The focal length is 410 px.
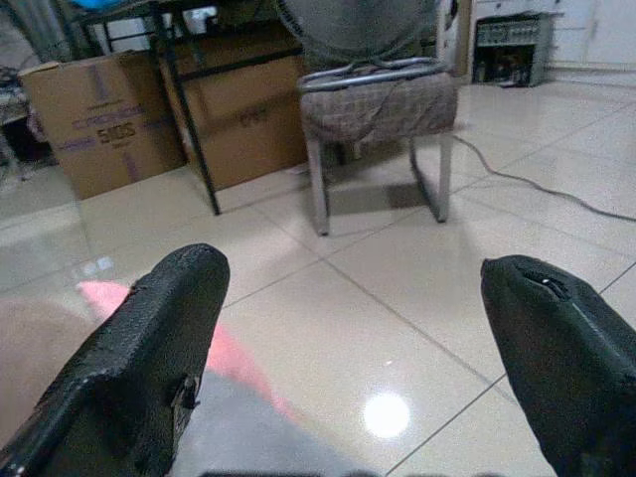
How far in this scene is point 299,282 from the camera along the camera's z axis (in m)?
1.054

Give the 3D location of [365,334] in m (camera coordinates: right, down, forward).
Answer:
(0.095, 0.209, 0.880)

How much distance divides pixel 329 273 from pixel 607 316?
1.004 m

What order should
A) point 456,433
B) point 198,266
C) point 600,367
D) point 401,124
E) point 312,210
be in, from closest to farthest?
point 600,367 → point 198,266 → point 456,433 → point 401,124 → point 312,210

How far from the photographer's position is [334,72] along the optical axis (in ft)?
4.031

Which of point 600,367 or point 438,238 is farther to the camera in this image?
point 438,238

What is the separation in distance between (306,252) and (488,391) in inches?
23.55

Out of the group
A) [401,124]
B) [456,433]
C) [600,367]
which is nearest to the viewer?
[600,367]

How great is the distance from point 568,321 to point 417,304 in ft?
2.929

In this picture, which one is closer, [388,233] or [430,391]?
[430,391]

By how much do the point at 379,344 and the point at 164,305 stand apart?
82.7 cm

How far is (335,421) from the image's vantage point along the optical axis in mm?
723

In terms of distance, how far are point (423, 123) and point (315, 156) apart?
0.288 meters

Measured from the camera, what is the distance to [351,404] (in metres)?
0.747

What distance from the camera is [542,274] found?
0.082 meters

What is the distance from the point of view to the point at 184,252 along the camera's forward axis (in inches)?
3.82

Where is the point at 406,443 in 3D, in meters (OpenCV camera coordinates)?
(0.143, 0.344, 0.677)

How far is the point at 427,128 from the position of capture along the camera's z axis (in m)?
1.023

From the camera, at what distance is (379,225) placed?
4.054 feet

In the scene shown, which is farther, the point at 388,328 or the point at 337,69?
the point at 337,69

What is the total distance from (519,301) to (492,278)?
0.044ft

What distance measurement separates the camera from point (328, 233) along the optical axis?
123.4 cm

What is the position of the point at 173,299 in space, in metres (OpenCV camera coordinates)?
(-0.026, 0.011, 0.072)
